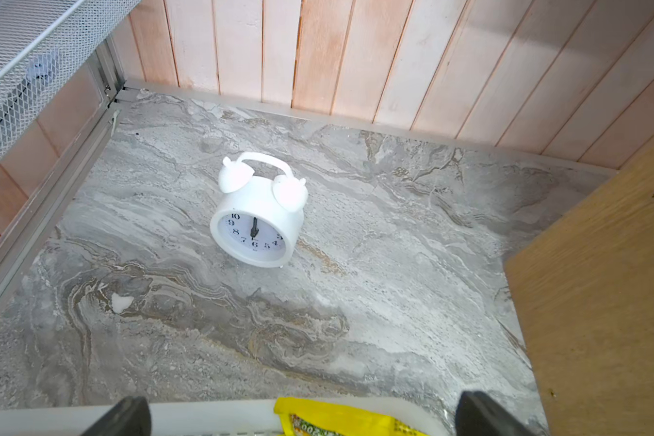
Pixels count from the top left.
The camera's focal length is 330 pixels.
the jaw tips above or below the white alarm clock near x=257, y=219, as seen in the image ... below
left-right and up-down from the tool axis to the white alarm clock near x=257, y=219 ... 1.8 in to the left and 2.1 in down
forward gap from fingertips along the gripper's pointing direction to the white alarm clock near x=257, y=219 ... 8.4 in
